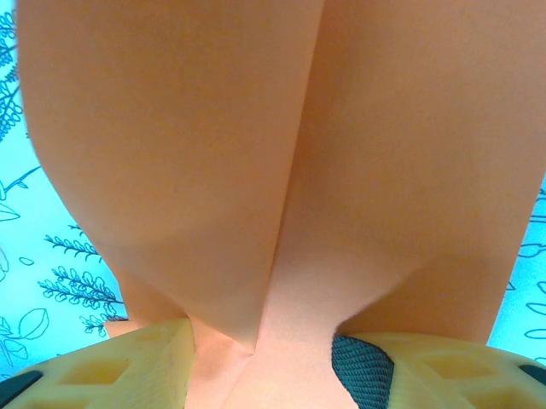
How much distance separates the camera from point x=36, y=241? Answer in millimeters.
Approximately 84 millimeters.
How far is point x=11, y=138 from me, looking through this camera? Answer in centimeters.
Approximately 7.0 centimeters.
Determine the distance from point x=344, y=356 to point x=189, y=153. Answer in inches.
Approximately 2.3 inches.
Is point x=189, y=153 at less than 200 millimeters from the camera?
Yes.
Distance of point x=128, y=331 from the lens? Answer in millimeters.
Approximately 95 millimeters.
